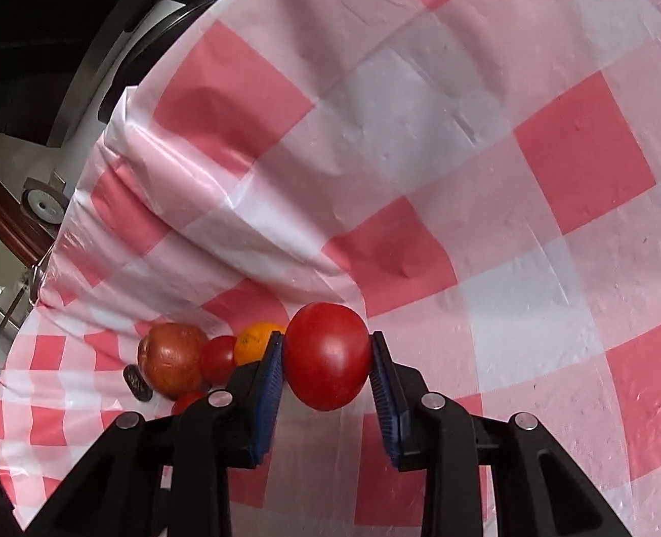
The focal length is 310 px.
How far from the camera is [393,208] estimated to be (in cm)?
13.7

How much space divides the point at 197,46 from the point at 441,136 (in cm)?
10.3

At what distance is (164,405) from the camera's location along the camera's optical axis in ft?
0.802

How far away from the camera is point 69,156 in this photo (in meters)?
0.729

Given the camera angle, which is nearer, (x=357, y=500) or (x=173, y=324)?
(x=357, y=500)

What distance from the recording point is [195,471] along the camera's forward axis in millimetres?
50

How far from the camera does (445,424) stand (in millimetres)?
65

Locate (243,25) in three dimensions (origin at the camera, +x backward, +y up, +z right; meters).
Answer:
(-0.086, 0.090, -0.032)

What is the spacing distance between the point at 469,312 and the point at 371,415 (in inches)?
2.64

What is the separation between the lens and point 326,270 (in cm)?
17.3

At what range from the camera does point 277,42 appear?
3.55 inches

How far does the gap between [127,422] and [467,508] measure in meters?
0.081

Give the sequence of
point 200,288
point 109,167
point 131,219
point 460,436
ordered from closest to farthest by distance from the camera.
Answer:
point 460,436
point 109,167
point 131,219
point 200,288

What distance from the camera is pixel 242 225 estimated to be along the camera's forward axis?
145mm

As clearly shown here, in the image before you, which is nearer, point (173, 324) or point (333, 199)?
point (333, 199)

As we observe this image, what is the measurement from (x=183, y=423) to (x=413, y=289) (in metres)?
0.128

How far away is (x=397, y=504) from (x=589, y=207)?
148mm

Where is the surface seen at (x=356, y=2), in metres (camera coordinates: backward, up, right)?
(-0.075, 0.088, 0.009)

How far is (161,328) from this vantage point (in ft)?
0.674

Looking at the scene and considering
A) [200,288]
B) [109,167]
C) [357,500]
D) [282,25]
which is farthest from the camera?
[200,288]

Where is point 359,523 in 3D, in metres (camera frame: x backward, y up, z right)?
(-0.100, -0.109, 0.013)

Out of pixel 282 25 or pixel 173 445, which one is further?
pixel 282 25

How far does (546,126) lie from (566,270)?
0.202 feet
